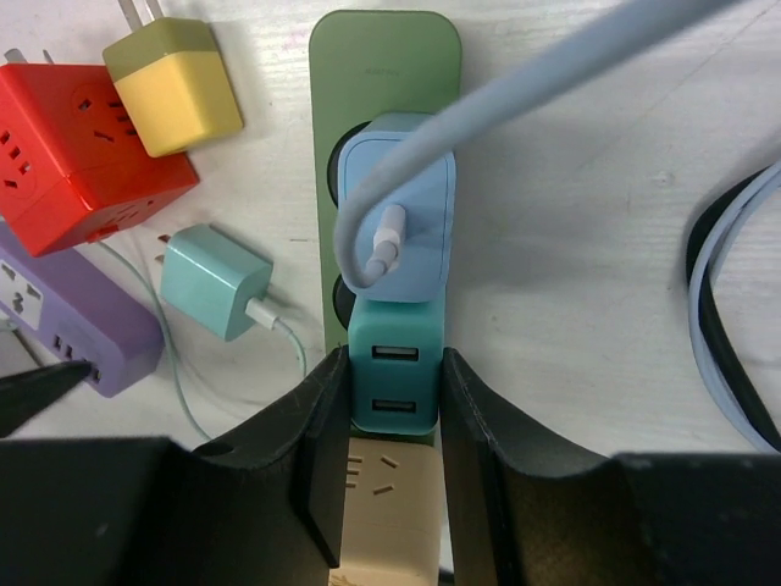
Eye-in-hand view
If you read the image row by row starting at the bottom edge, which of the teal USB plug at (394,338) or the green power strip comes up first?
A: the teal USB plug
B: the green power strip
Answer:
A
If the robot must leave behind whichever item appears nearer the top of the photo, which of the teal USB plug at (394,338) or the green power strip does it take?
A: the green power strip
B: the teal USB plug
Answer:
B
Would the light blue plug at (427,198) need a longer hook than the yellow plug at (166,70) to pull it in to the camera?
A: no
B: yes
Answer:
A
Would a camera move just long enough to touch the light blue plug at (427,198) be too short to touch the yellow plug at (166,70)?
A: no
B: yes
Answer:
B
Suppose this picture is shown in a mirrored, selfie-style preview. Does the green power strip appear on the right or left side of the yellow plug at (166,70)?
A: left
B: right
Answer:
A
To guide a person at the camera from the yellow plug at (166,70) to the green power strip, do I say go left or right?
A: left
B: right
Answer:
B
